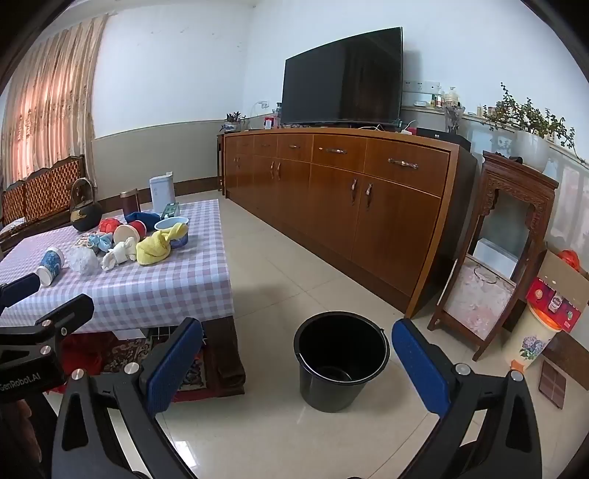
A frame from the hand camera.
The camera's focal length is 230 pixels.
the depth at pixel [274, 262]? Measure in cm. around 131.4 cm
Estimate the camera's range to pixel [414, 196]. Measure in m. around 0.776 m
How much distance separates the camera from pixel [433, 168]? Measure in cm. around 67.6 cm
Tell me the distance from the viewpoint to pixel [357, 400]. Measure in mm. around 587 mm
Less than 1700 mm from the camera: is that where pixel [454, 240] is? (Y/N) Y
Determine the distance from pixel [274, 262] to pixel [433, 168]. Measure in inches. around 38.0 in
